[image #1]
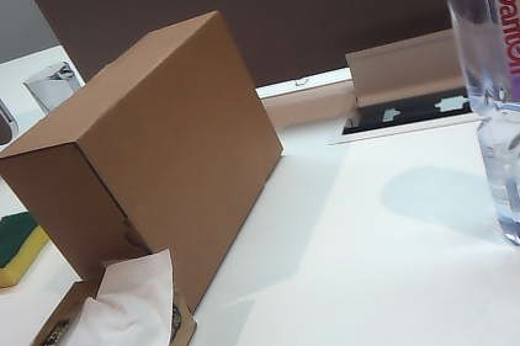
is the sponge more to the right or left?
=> Left.
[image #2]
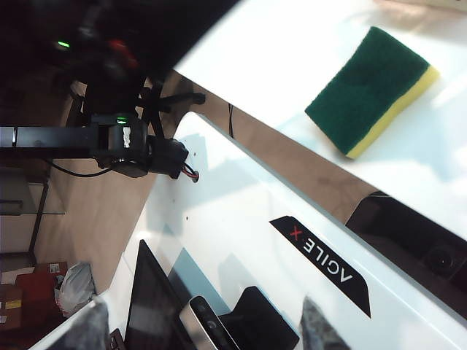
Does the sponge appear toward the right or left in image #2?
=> Right.
